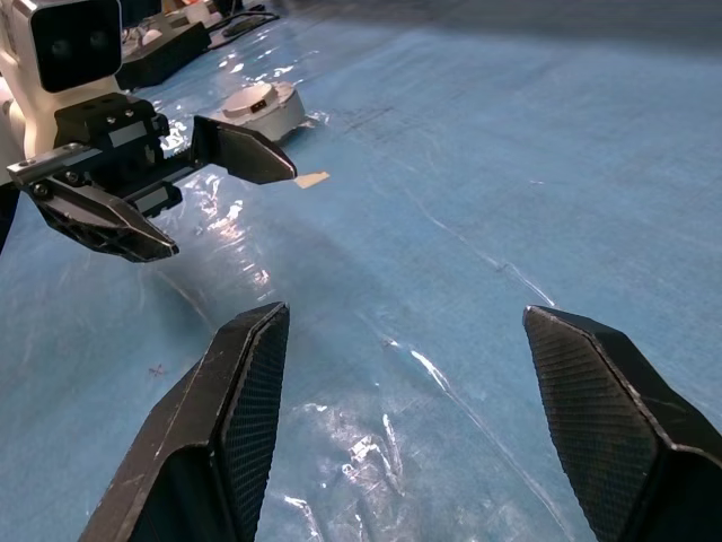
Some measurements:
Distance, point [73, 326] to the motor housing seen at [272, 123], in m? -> 0.232 metres
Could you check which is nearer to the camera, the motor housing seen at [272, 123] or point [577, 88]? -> Point [577, 88]
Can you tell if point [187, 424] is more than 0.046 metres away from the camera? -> Yes
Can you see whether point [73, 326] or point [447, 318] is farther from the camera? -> Point [73, 326]
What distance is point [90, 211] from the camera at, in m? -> 0.182 metres
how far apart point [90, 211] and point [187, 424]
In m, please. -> 0.153 metres
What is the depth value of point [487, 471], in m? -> 0.152 metres
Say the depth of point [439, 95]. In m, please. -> 0.392 metres
